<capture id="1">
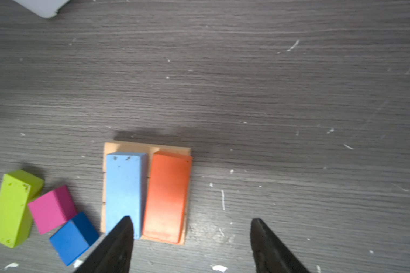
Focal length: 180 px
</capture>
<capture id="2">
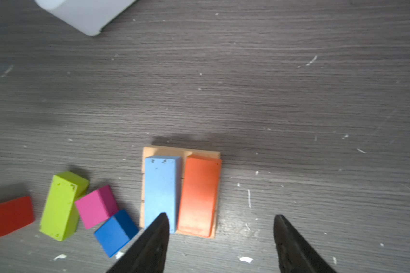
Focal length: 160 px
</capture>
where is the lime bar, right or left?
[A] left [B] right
A
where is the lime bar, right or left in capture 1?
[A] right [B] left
B
